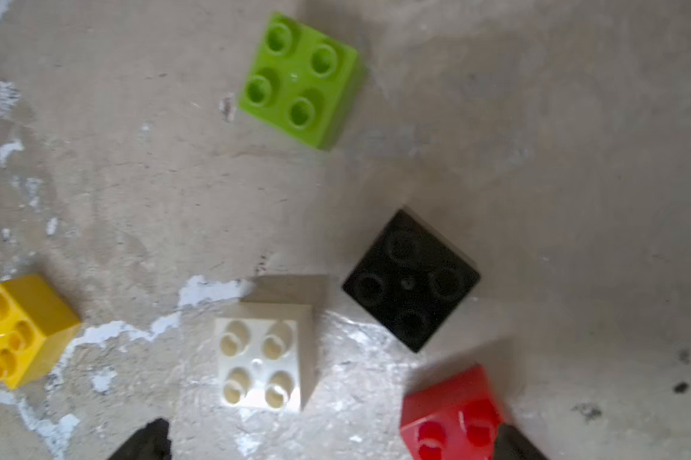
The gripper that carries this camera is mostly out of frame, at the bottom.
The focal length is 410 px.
- What's the along-axis gap between the gripper tips and the yellow square brick near (27, 324) (mm)?
- 70mm
- How far left or right of the fingertips is the lime brick near (307, 72) (mm)?
- left 6mm
- How far does the hand need to go straight ahead to be even with the white square brick near (263, 334) (mm)?
- 48mm
- Which way must you shift to be aligned with the yellow square brick near (27, 324): left or right?
- left
- Based on the wrist camera, what up or down move of the end effector aligns it with the lime brick near (307, 72) (mm)?
- up 69mm
- Give the horizontal offset in the image from the fingertips to the white square brick near (263, 334). Answer in mm.
- left 22mm
